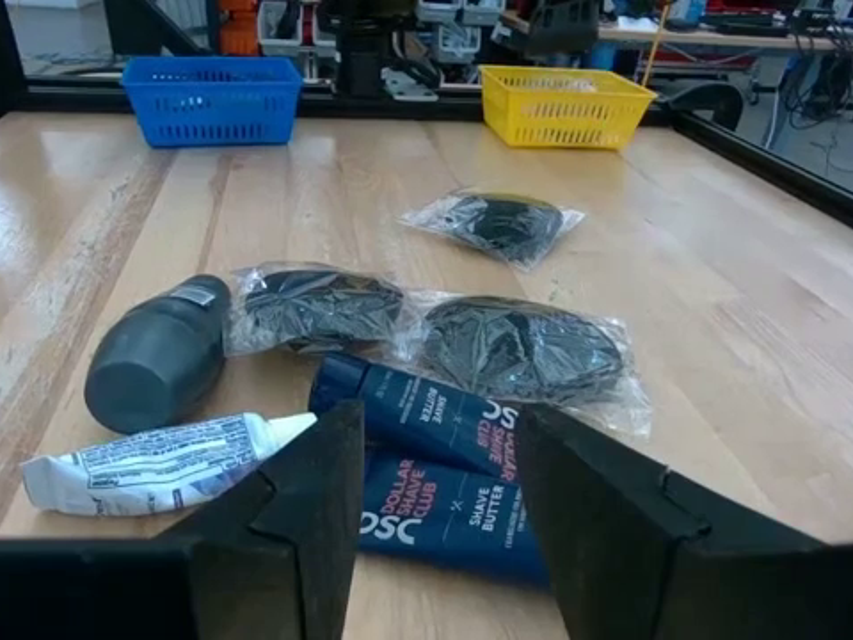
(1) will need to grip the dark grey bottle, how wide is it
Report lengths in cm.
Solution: 4.5 cm
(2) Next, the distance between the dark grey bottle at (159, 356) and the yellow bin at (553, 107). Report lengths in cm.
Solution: 47.1 cm
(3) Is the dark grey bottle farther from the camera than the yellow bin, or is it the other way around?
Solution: The yellow bin
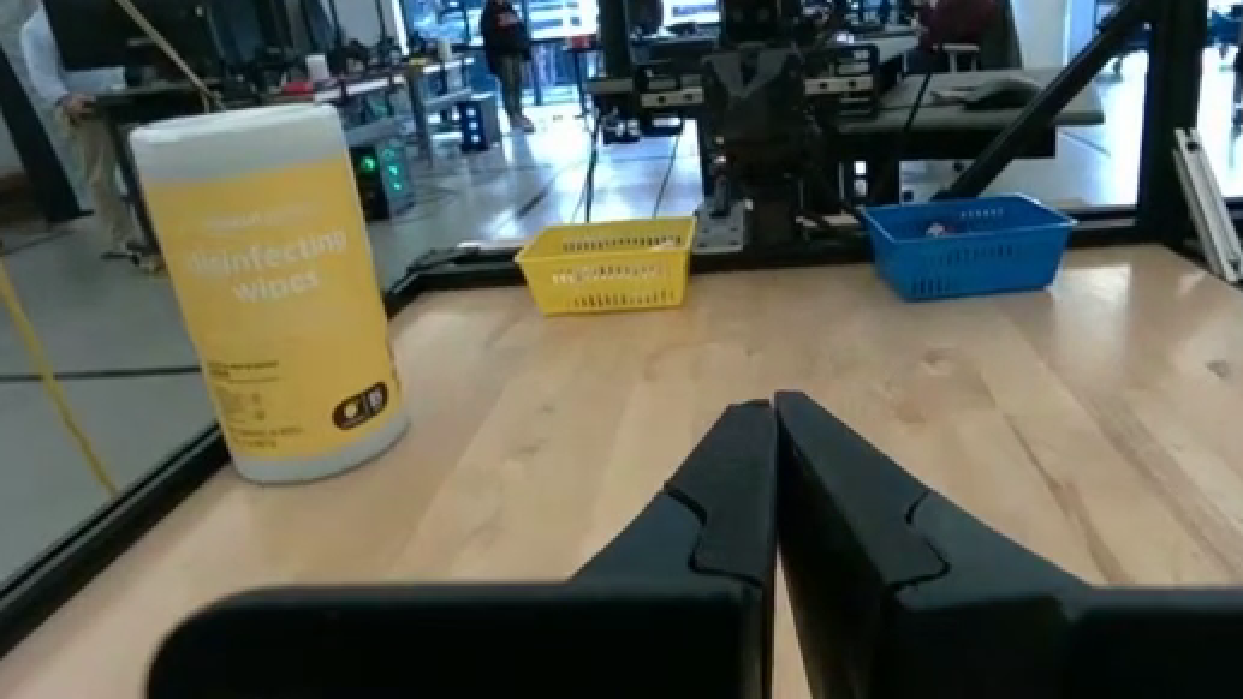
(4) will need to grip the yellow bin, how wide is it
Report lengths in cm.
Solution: 14.2 cm
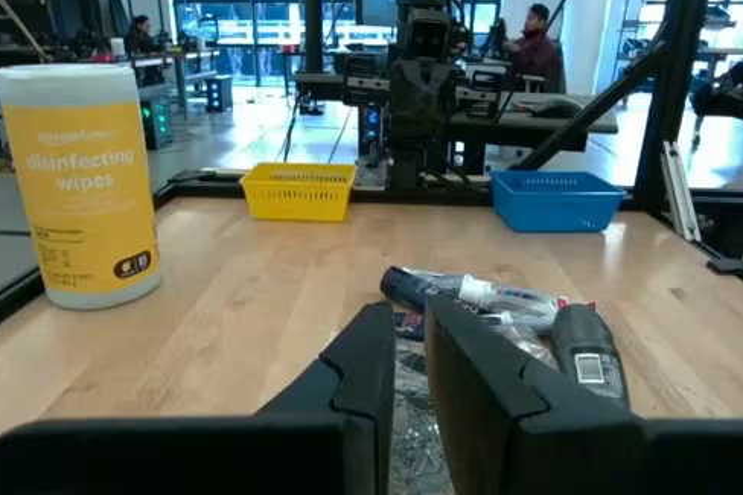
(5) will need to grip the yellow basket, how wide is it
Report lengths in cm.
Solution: 14.1 cm
